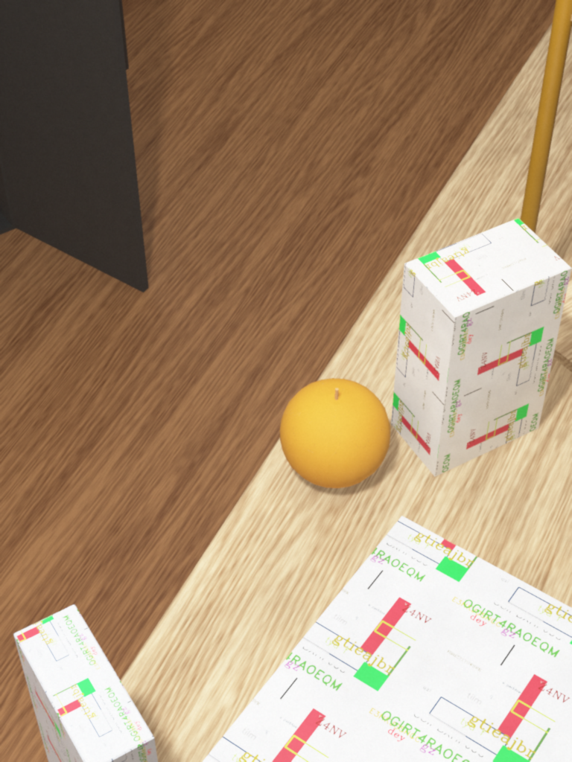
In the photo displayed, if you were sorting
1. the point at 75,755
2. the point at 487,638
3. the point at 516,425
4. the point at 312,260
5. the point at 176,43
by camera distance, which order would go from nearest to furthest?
the point at 75,755, the point at 487,638, the point at 516,425, the point at 312,260, the point at 176,43

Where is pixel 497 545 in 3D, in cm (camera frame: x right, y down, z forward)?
(15.3, 12.0, 98.0)

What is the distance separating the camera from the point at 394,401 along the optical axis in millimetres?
1037

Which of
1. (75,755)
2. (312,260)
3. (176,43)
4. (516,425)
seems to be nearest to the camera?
(75,755)

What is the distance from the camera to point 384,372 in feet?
3.601

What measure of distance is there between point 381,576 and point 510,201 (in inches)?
17.29

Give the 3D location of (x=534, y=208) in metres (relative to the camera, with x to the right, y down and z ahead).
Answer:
(0.190, -0.132, 1.033)

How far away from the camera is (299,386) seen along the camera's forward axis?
2121 millimetres

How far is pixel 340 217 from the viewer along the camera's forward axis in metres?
2.400

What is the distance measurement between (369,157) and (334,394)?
5.253 ft

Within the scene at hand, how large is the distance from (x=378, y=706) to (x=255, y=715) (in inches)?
3.22

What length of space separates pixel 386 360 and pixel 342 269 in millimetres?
1212

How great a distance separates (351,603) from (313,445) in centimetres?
11.5

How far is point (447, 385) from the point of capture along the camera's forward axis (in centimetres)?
94.8

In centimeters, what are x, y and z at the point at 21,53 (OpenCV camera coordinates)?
(-40.3, -49.9, 205.4)

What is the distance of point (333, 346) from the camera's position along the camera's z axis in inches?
85.89

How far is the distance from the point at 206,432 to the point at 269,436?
0.097 meters

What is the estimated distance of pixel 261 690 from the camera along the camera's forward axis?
899mm

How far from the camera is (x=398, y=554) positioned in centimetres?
97.4

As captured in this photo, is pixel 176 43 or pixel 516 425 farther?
pixel 176 43

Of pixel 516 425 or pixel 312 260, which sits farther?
pixel 312 260

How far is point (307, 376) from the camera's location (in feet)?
7.010

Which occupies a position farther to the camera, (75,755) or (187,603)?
(187,603)
